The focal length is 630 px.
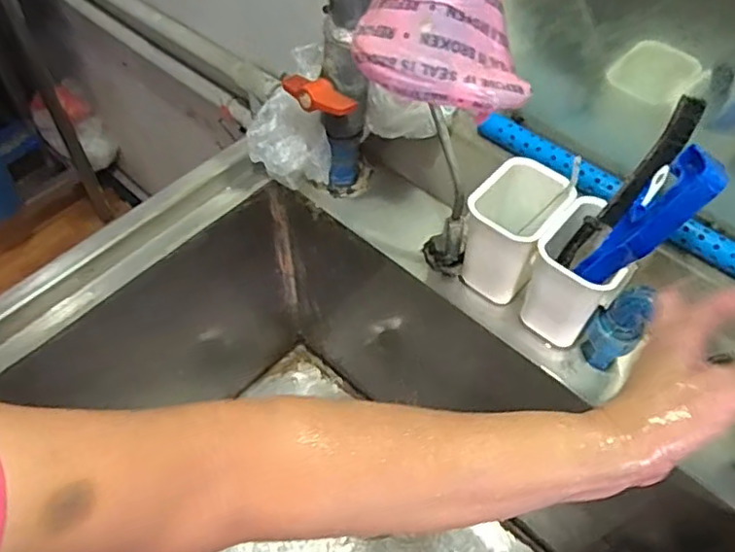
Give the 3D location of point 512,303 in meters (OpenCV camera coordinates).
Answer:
(0.143, 0.027, 0.620)

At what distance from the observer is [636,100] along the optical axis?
1.994 ft

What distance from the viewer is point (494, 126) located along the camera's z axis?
0.642 m

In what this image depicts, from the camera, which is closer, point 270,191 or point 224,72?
point 270,191

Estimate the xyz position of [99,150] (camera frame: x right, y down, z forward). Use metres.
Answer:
(-0.739, -0.347, 1.732)

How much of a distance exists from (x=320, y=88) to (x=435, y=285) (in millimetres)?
227

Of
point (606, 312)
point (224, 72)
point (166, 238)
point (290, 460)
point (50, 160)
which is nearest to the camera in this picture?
point (290, 460)

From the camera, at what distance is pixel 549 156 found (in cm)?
62.1

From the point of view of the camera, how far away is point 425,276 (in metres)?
0.649

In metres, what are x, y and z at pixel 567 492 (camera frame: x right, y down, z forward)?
(0.108, 0.117, 0.339)

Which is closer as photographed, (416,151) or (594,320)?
(594,320)

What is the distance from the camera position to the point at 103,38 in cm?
139.4

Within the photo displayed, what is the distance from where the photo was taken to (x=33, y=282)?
0.594 meters

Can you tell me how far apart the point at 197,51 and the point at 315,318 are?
0.491m

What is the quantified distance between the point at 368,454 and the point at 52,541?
15.0 centimetres

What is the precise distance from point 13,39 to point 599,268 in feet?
5.217

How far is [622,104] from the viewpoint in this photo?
61.0cm

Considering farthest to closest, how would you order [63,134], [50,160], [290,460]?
[50,160], [63,134], [290,460]

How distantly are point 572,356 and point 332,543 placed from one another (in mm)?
472

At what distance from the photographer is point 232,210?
703 mm

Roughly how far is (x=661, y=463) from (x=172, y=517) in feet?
0.827

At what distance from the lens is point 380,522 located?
1.104 ft

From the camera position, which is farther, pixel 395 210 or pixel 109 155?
pixel 109 155
